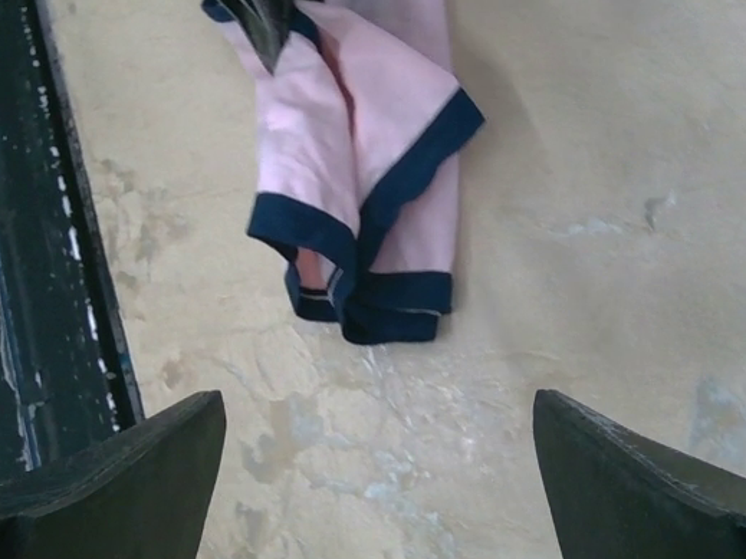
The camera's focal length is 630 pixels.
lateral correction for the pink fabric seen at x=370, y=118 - left 0.1 cm
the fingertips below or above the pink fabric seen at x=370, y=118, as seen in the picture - below
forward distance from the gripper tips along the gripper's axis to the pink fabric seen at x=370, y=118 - 11.2 cm
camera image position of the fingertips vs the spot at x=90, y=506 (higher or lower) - higher
